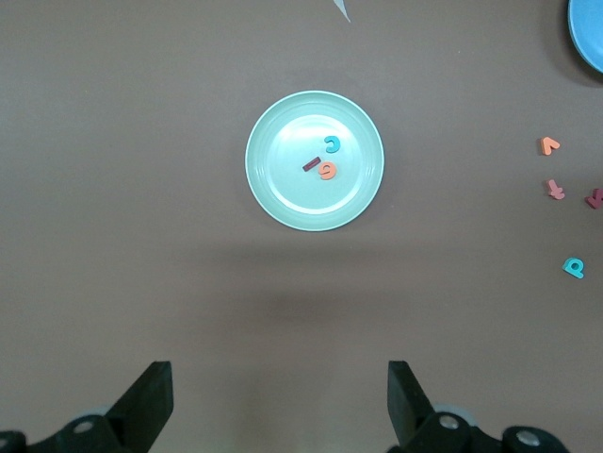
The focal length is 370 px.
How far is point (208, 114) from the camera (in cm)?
53.7
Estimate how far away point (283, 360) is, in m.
0.60
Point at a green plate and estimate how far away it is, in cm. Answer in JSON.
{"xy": [306, 202], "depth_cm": 54.7}
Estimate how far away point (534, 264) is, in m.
0.56
